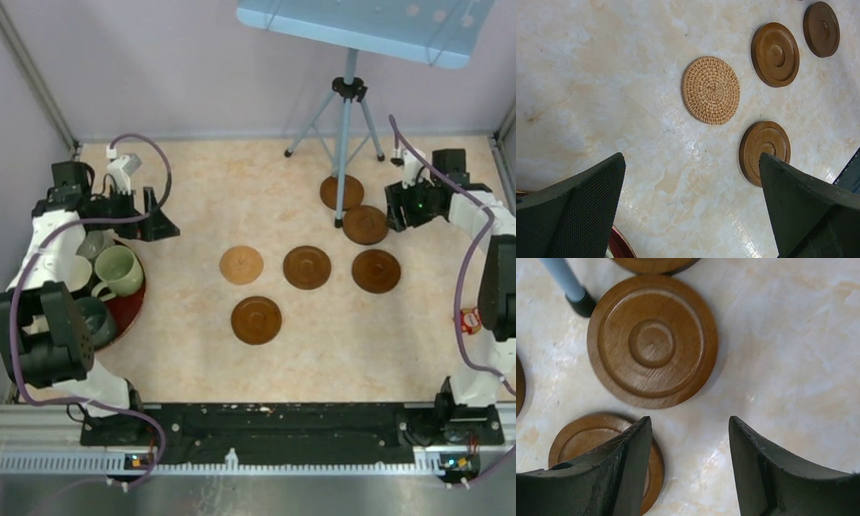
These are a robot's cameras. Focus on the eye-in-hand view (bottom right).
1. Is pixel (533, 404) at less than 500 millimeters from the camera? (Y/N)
Y
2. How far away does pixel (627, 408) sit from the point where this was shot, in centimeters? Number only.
21.5
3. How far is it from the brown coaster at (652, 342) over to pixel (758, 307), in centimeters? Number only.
9.2
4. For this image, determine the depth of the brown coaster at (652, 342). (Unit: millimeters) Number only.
195
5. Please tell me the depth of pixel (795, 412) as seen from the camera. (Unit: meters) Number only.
0.197
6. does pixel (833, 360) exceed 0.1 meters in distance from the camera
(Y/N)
Y
